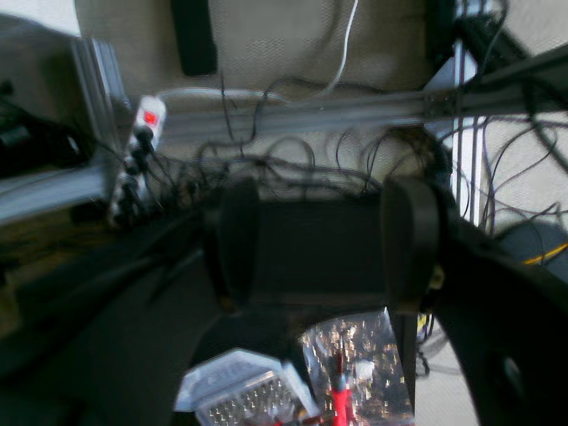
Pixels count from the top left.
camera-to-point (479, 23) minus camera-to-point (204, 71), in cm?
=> -23.4
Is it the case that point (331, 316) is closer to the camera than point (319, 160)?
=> Yes
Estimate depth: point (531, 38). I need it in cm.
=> 63.7
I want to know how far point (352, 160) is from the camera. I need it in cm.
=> 76.2
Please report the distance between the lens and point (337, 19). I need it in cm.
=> 68.9
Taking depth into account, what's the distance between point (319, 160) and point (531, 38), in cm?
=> 54.1
